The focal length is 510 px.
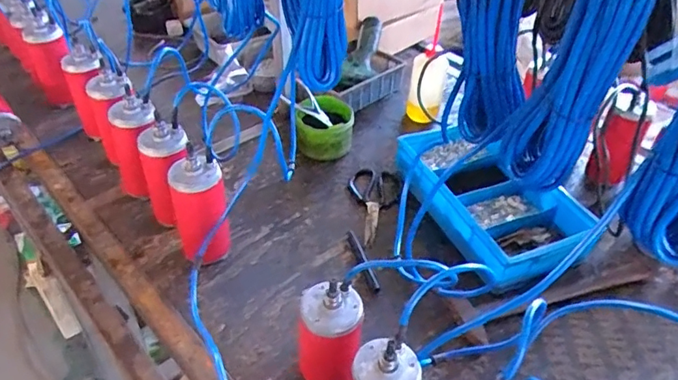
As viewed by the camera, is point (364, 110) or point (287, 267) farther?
point (364, 110)

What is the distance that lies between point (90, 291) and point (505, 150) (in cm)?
64.7

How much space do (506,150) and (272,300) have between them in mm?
444

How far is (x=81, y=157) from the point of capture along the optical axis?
1.027 meters

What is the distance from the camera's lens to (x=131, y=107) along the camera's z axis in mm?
842

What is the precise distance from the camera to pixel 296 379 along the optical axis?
674 millimetres

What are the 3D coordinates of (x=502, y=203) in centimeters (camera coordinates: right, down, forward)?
(29.4, 2.4, 91.3)

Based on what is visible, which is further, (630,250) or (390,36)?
(390,36)

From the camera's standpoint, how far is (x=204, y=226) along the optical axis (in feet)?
2.596

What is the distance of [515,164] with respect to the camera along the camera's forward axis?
0.485 metres

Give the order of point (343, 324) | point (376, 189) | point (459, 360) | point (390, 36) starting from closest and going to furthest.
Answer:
point (343, 324)
point (459, 360)
point (376, 189)
point (390, 36)

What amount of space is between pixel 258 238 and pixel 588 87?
1.958 ft

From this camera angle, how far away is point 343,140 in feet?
3.299

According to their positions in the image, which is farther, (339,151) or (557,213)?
(339,151)

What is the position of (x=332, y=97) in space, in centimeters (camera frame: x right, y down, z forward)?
(-1.3, -18.9, 103.5)

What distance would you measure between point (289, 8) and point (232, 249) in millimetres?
399

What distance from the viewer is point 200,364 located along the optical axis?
2.312 ft

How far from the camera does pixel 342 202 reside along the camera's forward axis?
93.9 centimetres

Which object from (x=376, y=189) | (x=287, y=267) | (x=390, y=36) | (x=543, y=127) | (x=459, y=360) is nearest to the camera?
(x=543, y=127)

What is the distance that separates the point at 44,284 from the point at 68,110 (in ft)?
1.219

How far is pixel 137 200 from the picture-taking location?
3.050 ft

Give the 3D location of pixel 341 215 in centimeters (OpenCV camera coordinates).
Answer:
(0.5, 4.6, 91.6)

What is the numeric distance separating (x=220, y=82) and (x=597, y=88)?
0.897 m
